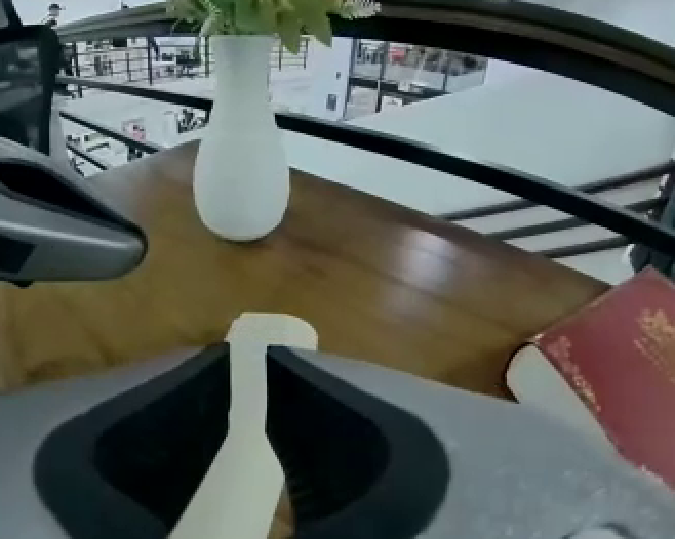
* **the spot at pixel <343, 267> farther than the spot at pixel <134, 285> by:** 73 millimeters.
* **the spot at pixel <448, 292> farther than the spot at pixel <136, 310> by:** 88 millimeters.
* **the spot at pixel <206, 244> farther than the spot at pixel <17, 230> by:** 215 millimeters.
* **the spot at pixel <343, 267> distance from the spot at pixel <448, 292>:** 103 millimeters.
* **the spot at pixel <136, 310> → the spot at pixel <249, 146> length:** 171 millimeters.
